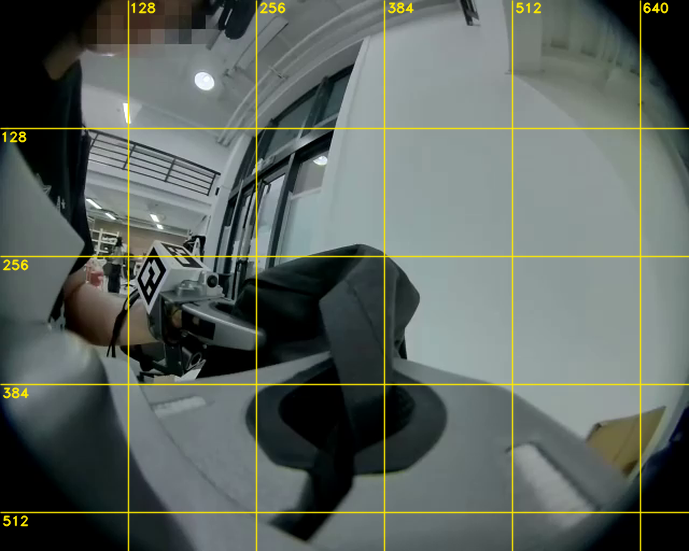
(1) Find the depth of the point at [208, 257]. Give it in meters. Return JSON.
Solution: {"result_m": 2.87}
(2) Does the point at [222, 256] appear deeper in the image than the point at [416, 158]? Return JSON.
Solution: {"result": true}
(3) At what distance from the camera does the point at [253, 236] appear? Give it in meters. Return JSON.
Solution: {"result_m": 2.06}
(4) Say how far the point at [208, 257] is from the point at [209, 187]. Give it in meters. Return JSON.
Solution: {"result_m": 2.23}
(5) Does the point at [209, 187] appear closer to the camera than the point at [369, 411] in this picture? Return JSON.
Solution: {"result": false}
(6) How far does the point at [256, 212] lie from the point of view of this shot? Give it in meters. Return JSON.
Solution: {"result_m": 2.09}
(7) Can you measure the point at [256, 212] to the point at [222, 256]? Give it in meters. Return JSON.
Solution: {"result_m": 1.57}
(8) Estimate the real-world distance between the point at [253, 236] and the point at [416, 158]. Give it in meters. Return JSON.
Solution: {"result_m": 2.16}
